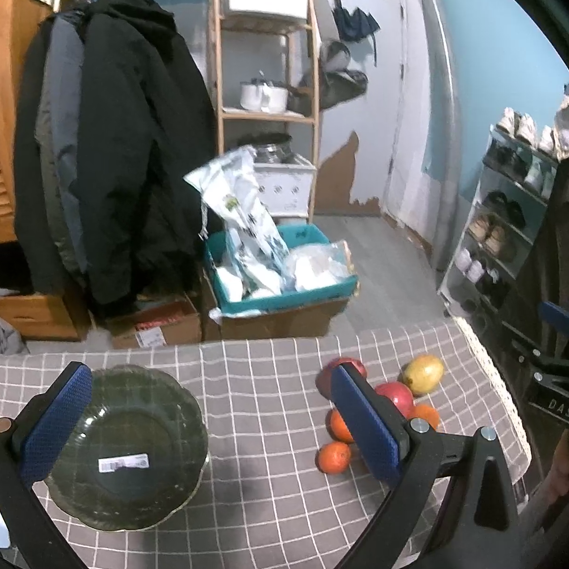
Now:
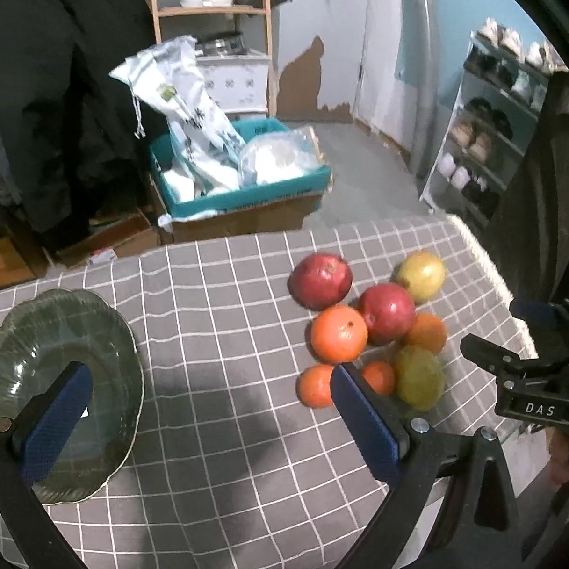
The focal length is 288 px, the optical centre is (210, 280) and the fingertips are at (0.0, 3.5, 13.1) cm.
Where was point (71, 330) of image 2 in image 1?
[139, 399]
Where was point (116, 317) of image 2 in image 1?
[186, 396]
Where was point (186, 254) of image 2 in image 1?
[239, 349]
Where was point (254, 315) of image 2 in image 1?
[288, 402]
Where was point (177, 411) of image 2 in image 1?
[226, 470]
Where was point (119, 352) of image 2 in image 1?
[183, 421]
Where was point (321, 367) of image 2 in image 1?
[336, 444]
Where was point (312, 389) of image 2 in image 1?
[328, 459]
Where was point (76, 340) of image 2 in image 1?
[142, 407]
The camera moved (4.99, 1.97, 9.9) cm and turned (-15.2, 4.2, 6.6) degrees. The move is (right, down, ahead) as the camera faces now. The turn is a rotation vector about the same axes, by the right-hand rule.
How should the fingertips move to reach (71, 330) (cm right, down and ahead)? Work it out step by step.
Same point in image 1: (139, 399)
Lens distortion: too large to triangulate
Estimated depth ≈ 31.7 cm
Right of the camera ≈ -16.9 cm
Down from the camera ≈ 6.1 cm
Offset = (right, down, depth) − fingertips = (-16.9, 6.1, 31.7) − (0.0, 3.5, 13.1) = (-16.9, 2.6, 18.6) cm
Between the fingers? no
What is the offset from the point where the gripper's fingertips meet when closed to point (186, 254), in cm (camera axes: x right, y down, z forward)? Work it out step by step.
Same point in image 1: (239, 349)
Lens distortion: too large to triangulate
Estimated depth ≈ 37.8 cm
Right of the camera = (x − centre x) × depth / focal length = (186 − 210) × 37.8 / 288 = -3.1 cm
Down from the camera = (y − centre y) × depth / focal length = (254 − 280) × 37.8 / 288 = -3.4 cm
Offset = (right, down, depth) − fingertips = (-3.1, -3.4, 37.8) − (0.0, 3.5, 13.1) = (-3.1, -6.9, 24.7) cm
Between the fingers? no
